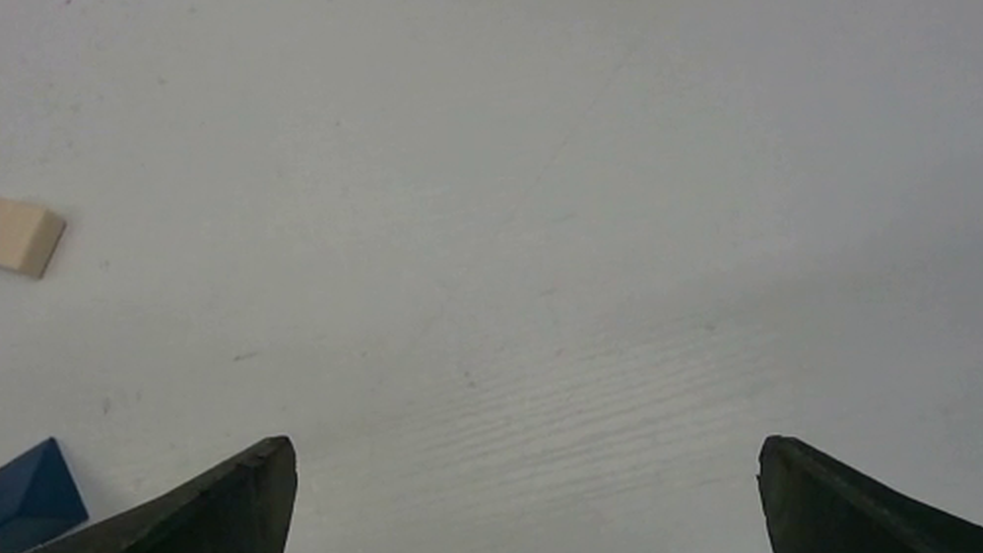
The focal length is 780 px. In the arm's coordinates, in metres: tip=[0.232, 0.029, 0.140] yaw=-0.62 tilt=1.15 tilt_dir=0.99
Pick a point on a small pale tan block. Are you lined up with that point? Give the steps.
Small pale tan block: at (16, 235)
Going straight down, the gripper lands at: (568, 501)
Gap right in the image ≈ -0.238 m
Gap up in the image ≈ 0.113 m
Image right, in the arm's axes = (cos(yaw), sin(yaw)) = (cos(-0.62), sin(-0.62)) = (0.814, -0.581)
Image up, in the arm's axes = (-sin(yaw), cos(yaw)) = (0.581, 0.814)
Move = gap right · image right + gap up · image up = -0.238 · (0.814, -0.581) + 0.113 · (0.581, 0.814) = (-0.128, 0.230) m
New position = tip + move = (0.232, 0.029) + (-0.128, 0.230) = (0.104, 0.259) m
Length of the move = √((-0.128)² + 0.230²) = 0.263 m
Lined up (within 0.02 m)? 0.263 ≥ 0.02, so no
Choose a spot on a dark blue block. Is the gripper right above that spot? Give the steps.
Dark blue block: at (30, 502)
Going straight down, the gripper lands at: (568, 501)
Gap right in the image ≈ -0.202 m
Gap up in the image ≈ -0.003 m
Image right, in the arm's axes = (cos(yaw), sin(yaw)) = (cos(-0.62), sin(-0.62)) = (0.814, -0.581)
Image up, in the arm's axes = (-sin(yaw), cos(yaw)) = (0.581, 0.814)
Move = gap right · image right + gap up · image up = -0.202 · (0.814, -0.581) + (-0.003) · (0.581, 0.814) = (-0.166, 0.115) m
New position = tip + move = (0.232, 0.029) + (-0.166, 0.115) = (0.066, 0.144) m
Length of the move = √((-0.166)² + 0.115²) = 0.202 m
Lined up (within 0.02 m)? 0.202 ≥ 0.02, so no
